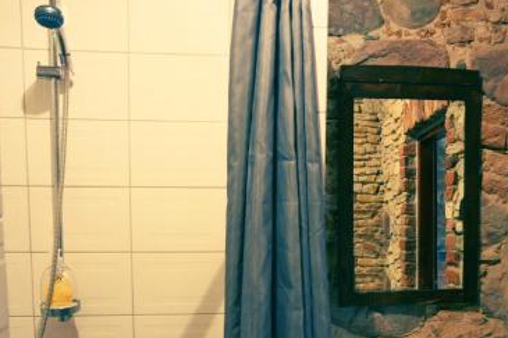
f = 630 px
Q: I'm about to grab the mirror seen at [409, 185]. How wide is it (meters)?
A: approximately 0.43 m
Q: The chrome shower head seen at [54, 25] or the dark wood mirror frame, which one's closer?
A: the chrome shower head
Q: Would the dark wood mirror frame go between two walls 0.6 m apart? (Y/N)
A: Y
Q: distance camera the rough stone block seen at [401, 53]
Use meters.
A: approximately 1.92 m
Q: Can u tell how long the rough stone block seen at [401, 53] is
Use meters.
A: approximately 0.28 m
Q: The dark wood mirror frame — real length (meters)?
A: approximately 0.72 m
